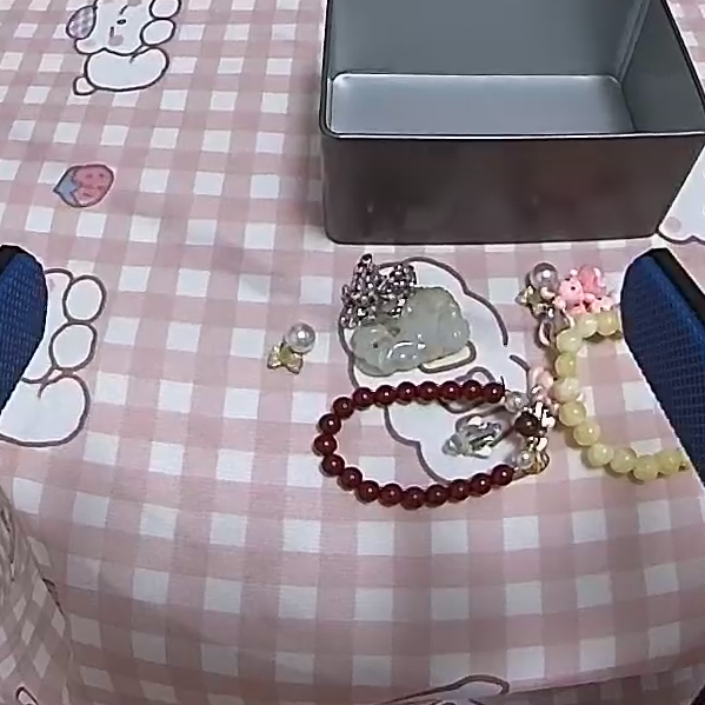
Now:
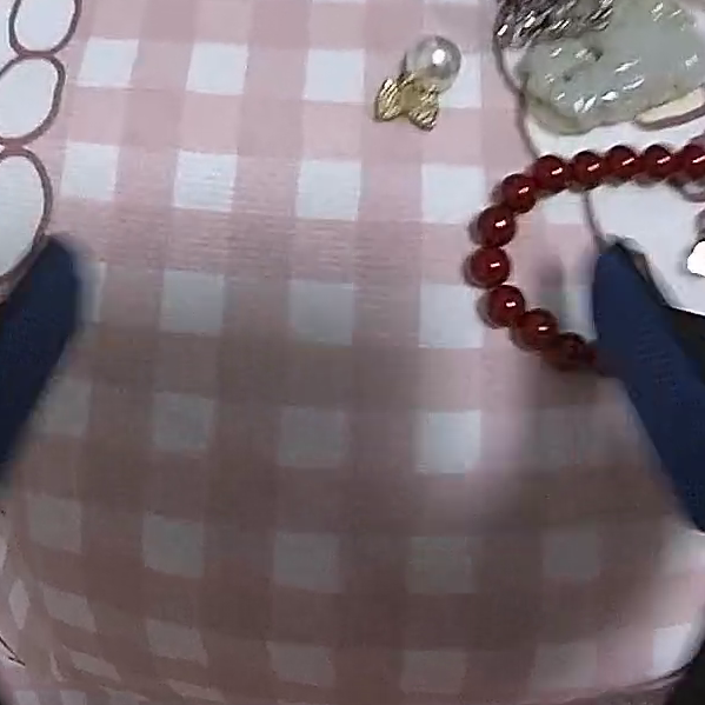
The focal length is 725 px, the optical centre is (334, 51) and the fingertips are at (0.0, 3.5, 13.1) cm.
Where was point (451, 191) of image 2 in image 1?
[308, 406]
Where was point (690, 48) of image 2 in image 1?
[457, 326]
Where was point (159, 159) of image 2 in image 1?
[150, 384]
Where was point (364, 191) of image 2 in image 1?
[260, 405]
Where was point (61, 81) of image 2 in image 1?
[95, 339]
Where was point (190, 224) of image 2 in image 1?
[166, 417]
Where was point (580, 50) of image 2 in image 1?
[384, 330]
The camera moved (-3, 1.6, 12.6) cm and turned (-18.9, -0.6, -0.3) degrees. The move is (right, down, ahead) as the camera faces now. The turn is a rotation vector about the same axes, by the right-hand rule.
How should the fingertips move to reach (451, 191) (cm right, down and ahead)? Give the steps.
Same point in image 1: (308, 406)
Lens distortion: large, but it mostly cancels out here
With the camera's turn undone = (308, 406) rotated by (18.9, 0.6, 0.3) degrees = (317, 142)
Shift in x = 317 - 451 = -134 px
Pixels from centre = 317 - 334 = -17 px
Depth = (focal length * move right - pixels from centre * move ahead) / shift = (725 * (-3) - (-17) * 12.6) / (-134) = (-2175 - (-214.2)) / (-134) = -1960.8 / (-134) = 14.6 cm
Right of the camera = (x - centre x) * depth / focal length = (451 - 334) * 14.6 / 725 = 2.4 cm
Down from the camera = (y - centre y) * depth / focal length = (191 - 51) * 14.6 / 725 = 2.8 cm
From the fingertips = (right, down, depth) - fingertips = (2.4, 2.8, 14.6) - (0.0, 3.5, 13.1) = (2.4, -0.7, 1.5) cm
Between the fingers? no
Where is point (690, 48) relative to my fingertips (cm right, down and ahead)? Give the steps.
Same point in image 1: (457, 326)
Lens distortion: too large to triangulate
Depth by eye ~ 14.6 cm
Right of the camera ~ 7.9 cm
Down from the camera ~ -0.1 cm
From the fingertips = (right, down, depth) - fingertips = (7.9, -0.1, 14.6) - (0.0, 3.5, 13.1) = (7.9, -3.6, 1.5) cm
Between the fingers? no
